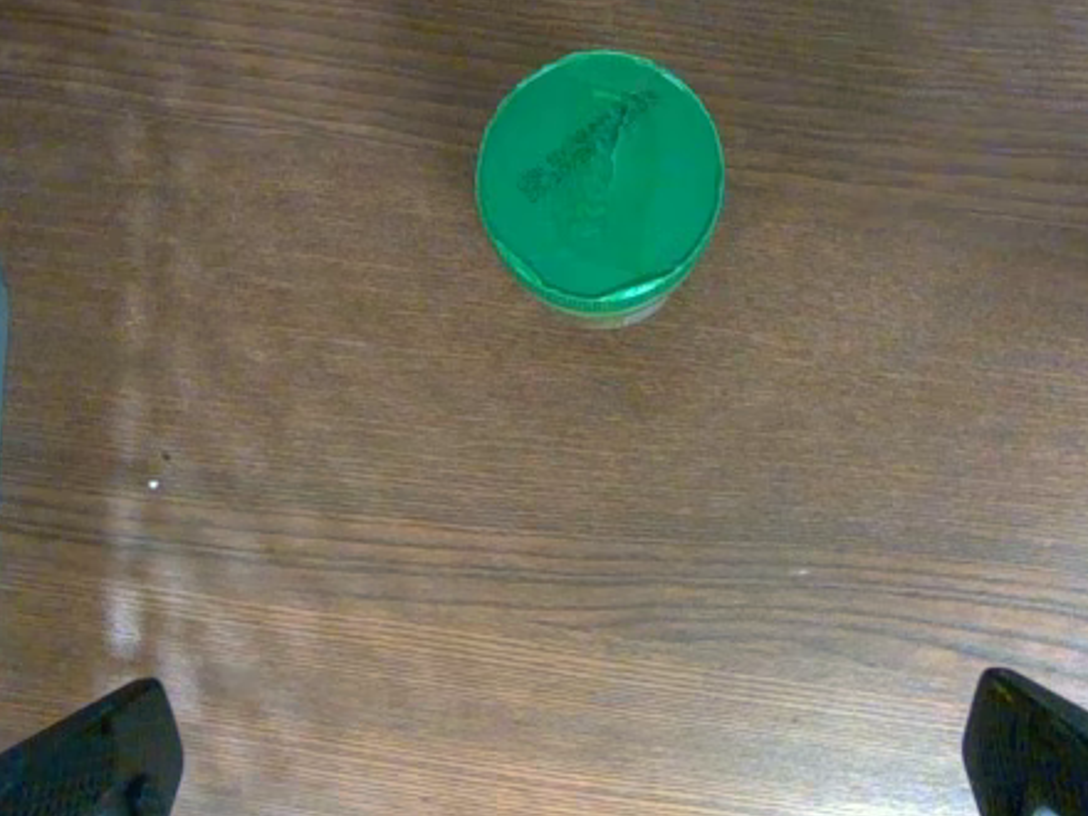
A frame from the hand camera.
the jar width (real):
7 cm
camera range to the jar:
21 cm
